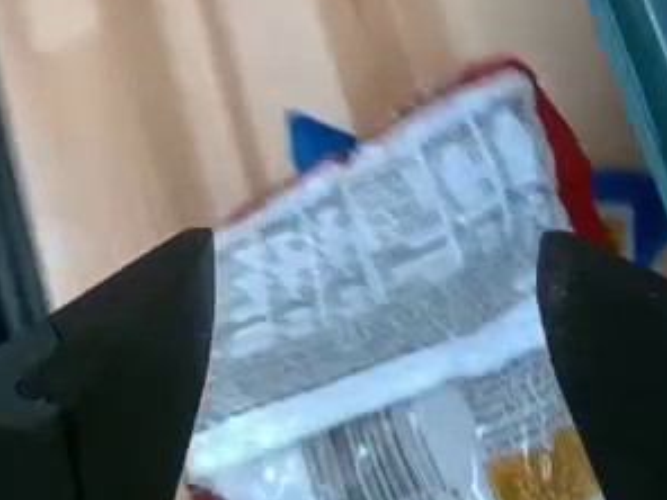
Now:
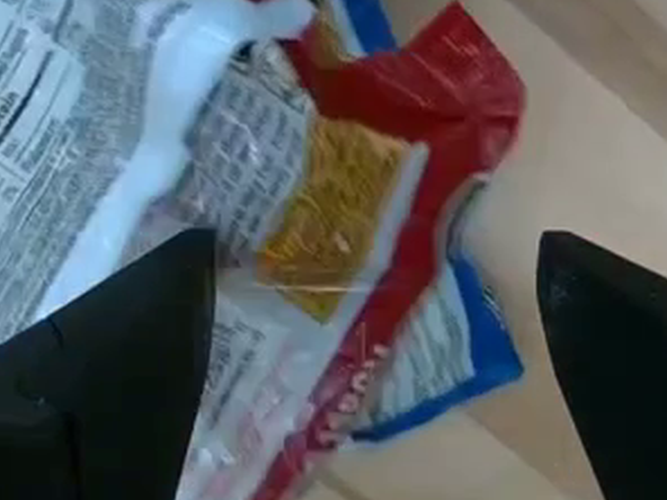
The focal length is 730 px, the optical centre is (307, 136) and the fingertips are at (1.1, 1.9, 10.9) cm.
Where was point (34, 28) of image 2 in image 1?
[446, 219]
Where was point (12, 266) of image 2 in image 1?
[340, 343]
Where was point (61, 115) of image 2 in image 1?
[431, 281]
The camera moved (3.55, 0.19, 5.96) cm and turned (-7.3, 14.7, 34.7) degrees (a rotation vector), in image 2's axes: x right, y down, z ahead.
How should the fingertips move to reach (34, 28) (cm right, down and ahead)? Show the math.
In image 1: (446, 219)
Lens distortion: small
Corrected for the turn = (446, 219) rotated by (7.3, -14.7, -34.7) degrees = (263, 93)
Shift in x = 263 - 34 = 229 px
Pixels from centre = 263 - 307 = -44 px
Depth = (focal length × move right - pixels from centre × move ahead) / shift = (730 × 3.55 - (-44) × 5.96) / 229 = (2591.5 - (-262.24)) / 229 = 2853.74 / 229 = 12.5 cm
Right of the camera = (x - centre x) × depth / focal length = (34 - 307) × 12.5 / 730 = -4.7 cm
Down from the camera = (y - centre y) × depth / focal length = (28 - 136) × 12.5 / 730 = -1.8 cm
From the fingertips = (right, down, depth) - fingertips = (-4.7, -1.8, 12.5) - (1.1, 1.9, 10.9) = (-5.8, -3.7, 1.6) cm
Would closing now pinch that exact spot? no
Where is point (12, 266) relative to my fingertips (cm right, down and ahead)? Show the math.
In image 1: (340, 343)
Lens distortion: small
Corrected for the turn = (340, 343) rotated by (7.3, -14.7, -34.7) degrees = (247, 251)
Shift in x = 247 - 12 = 235 px
Pixels from centre = 247 - 307 = -60 px
Depth = (focal length × move right - pixels from centre × move ahead) / shift = (730 × 3.55 - (-60) × 5.96) / 235 = (2591.5 - (-357.6)) / 235 = 2949.1 / 235 = 12.5 cm
Right of the camera = (x - centre x) × depth / focal length = (12 - 307) × 12.5 / 730 = -5.1 cm
Down from the camera = (y - centre y) × depth / focal length = (266 - 136) × 12.5 / 730 = 2.2 cm
From the fingertips = (right, down, depth) - fingertips = (-5.1, 2.2, 12.5) - (1.1, 1.9, 10.9) = (-6.2, 0.3, 1.6) cm
Would closing now pinch that exact spot? no
